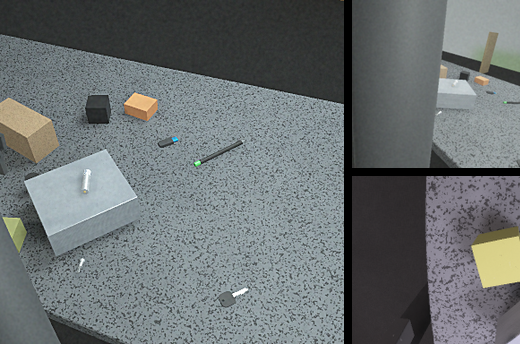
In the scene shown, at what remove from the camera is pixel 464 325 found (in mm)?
291

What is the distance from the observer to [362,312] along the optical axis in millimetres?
1479

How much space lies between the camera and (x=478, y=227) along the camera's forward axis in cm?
23.7

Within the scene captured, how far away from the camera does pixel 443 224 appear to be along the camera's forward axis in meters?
0.250

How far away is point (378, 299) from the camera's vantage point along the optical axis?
1383mm

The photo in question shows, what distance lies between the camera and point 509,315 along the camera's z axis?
24.6cm

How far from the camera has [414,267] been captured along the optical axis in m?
1.204

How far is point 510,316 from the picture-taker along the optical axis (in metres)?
0.242

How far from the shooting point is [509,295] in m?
0.253
